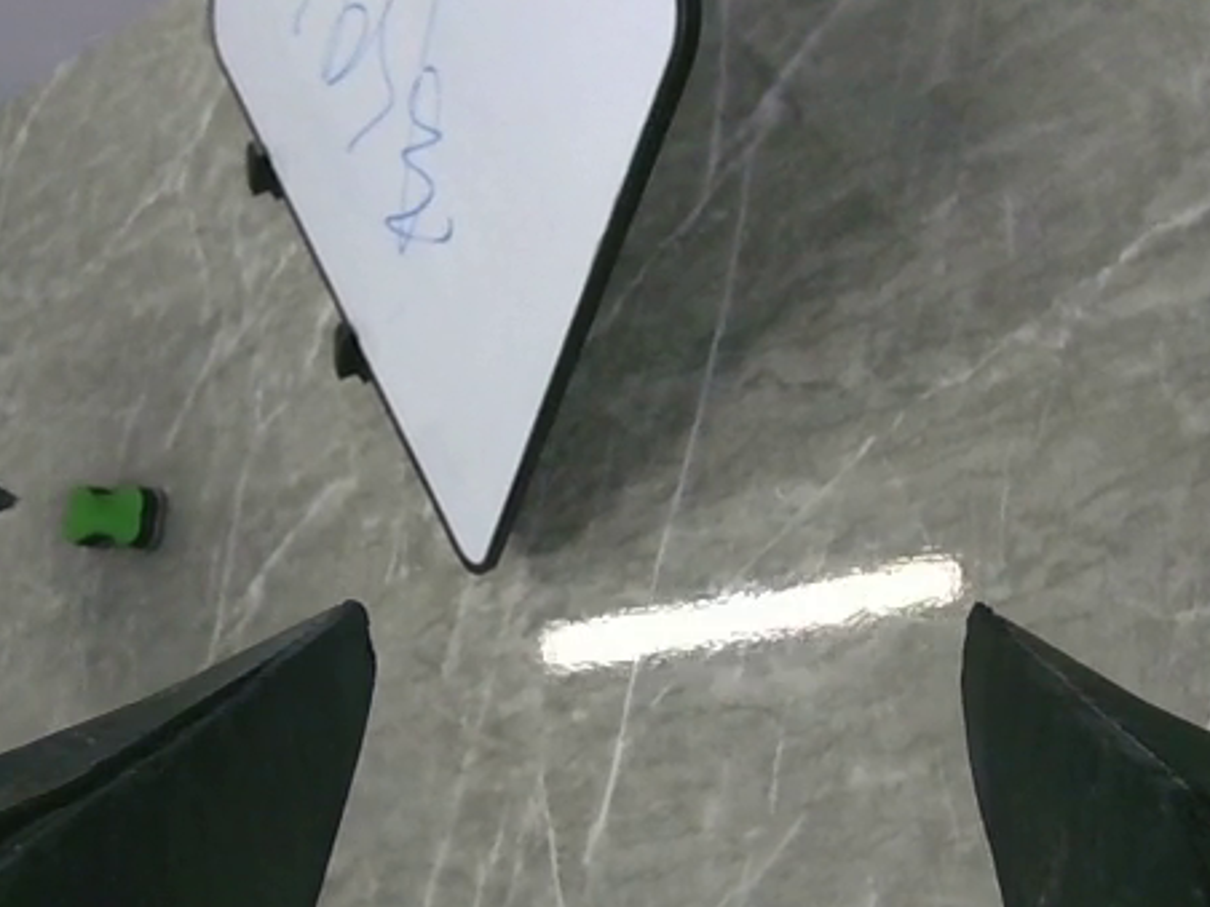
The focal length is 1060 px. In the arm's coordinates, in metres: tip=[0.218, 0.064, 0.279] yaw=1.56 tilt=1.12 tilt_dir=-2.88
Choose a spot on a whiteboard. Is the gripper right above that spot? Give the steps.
Whiteboard: at (453, 44)
Going straight down, the gripper lands at: (1052, 669)
Gap right in the image ≈ -0.172 m
Gap up in the image ≈ 0.227 m
Image right, in the arm's axes = (cos(yaw), sin(yaw)) = (cos(1.56), sin(1.56)) = (0.011, 1.000)
Image up, in the arm's axes = (-sin(yaw), cos(yaw)) = (-1.000, 0.011)
Move = gap right · image right + gap up · image up = -0.172 · (0.011, 1.000) + 0.227 · (-1.000, 0.011) = (-0.229, -0.170) m
New position = tip + move = (0.218, 0.064) + (-0.229, -0.170) = (-0.011, -0.106) m
Distance to move = √((-0.229)² + (-0.170)²) = 0.285 m
Lined up (within 0.02 m)? 0.285 ≥ 0.02, so no
